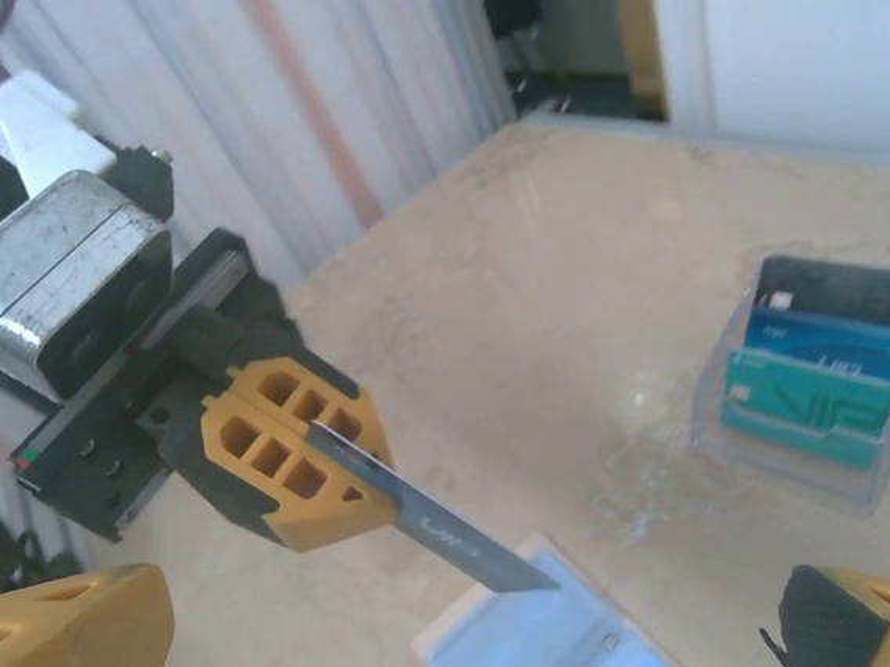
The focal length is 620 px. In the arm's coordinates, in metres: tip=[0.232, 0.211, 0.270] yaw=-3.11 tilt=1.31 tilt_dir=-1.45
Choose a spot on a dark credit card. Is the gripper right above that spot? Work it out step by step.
Dark credit card: pixel (445, 540)
Spot straight below the gripper: below the picture
Offset right in the picture ≈ -0.036 m
Offset up in the picture ≈ 0.060 m
Picture right, in the arm's axes = (cos(yaw), sin(yaw)) = (cos(-3.11), sin(-3.11)) = (-1.000, -0.032)
Picture up, in the arm's axes = (-sin(yaw), cos(yaw)) = (0.032, -1.000)
Move = offset right · picture right + offset up · picture up = -0.036 · (-1.000, -0.032) + 0.060 · (0.032, -1.000) = (0.038, -0.059) m
New position = tip + move = (0.232, 0.211) + (0.038, -0.059) = (0.270, 0.152) m
Distance to move = √(0.038² + (-0.059)²) = 0.070 m
Lined up (within 0.02 m)? 0.070 ≥ 0.02, so no
